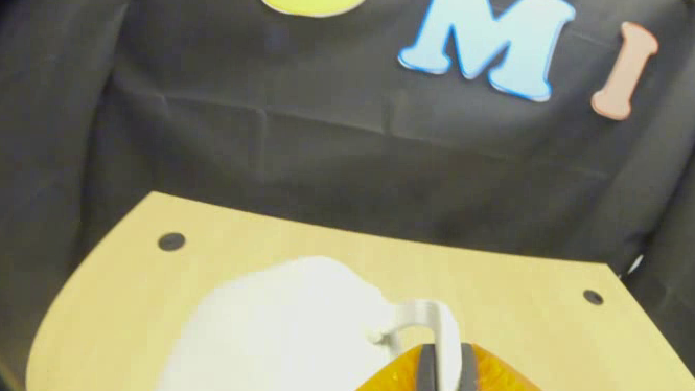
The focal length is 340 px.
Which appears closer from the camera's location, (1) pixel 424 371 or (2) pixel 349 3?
(1) pixel 424 371

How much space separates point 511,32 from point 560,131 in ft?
1.14

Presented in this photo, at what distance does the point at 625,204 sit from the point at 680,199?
218mm

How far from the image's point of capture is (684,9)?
1.485 feet

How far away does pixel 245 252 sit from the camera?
0.61 meters

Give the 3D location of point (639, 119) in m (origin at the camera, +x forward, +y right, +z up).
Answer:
(0.681, 0.848, 0.277)

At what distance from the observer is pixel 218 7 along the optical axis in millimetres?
738

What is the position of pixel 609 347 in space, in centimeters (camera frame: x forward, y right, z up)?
(46.9, 52.9, -38.5)

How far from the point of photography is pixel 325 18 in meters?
0.73

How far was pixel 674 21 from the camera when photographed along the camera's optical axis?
0.49 meters

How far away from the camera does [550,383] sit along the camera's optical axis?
0.40 meters

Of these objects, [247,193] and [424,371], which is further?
[247,193]

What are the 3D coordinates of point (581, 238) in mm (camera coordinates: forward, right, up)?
(869, 749, -165)

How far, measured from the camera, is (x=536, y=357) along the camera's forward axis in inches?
17.66

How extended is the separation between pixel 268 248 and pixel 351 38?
0.58 metres

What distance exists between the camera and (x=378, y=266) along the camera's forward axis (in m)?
0.64

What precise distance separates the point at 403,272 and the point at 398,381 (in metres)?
0.54

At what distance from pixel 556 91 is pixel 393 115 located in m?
0.46

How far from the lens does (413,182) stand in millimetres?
876

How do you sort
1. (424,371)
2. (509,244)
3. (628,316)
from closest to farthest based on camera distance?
1. (424,371)
2. (628,316)
3. (509,244)

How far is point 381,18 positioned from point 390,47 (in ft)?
0.30

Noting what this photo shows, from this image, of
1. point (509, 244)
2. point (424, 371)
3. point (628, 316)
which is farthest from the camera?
point (509, 244)

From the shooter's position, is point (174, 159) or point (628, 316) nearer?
point (628, 316)
